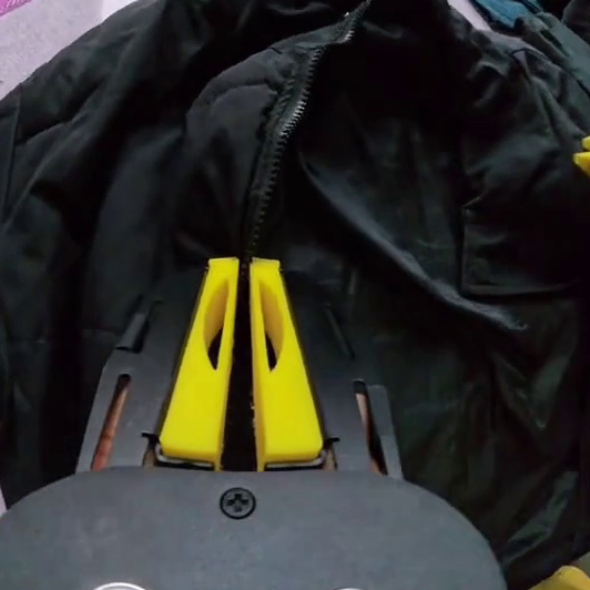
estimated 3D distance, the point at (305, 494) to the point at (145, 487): 2.9 cm
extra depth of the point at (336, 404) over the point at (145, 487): 2.9 cm
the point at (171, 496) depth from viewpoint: 4.7 cm
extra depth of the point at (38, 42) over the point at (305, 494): 16.6 cm
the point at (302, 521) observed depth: 4.8 cm
